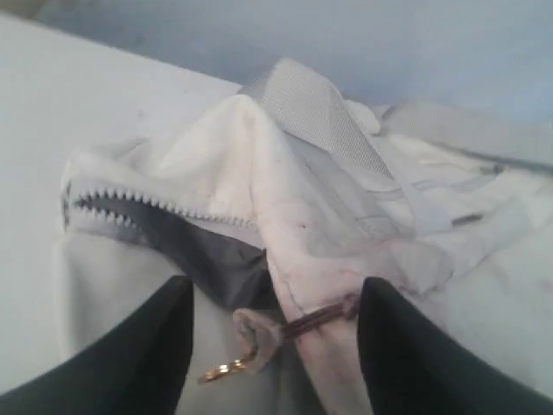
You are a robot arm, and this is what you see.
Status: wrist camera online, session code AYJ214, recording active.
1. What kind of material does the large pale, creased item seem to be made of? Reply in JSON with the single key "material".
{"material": "fabric"}
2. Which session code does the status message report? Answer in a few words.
AYJ214
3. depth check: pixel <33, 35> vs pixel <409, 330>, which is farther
Pixel <33, 35>
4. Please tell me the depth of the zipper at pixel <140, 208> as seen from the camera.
~18 cm
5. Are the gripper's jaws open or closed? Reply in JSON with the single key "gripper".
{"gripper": "open"}
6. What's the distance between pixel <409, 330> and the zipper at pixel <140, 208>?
~12 cm
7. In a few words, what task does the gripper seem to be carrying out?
Working a bag's zipper
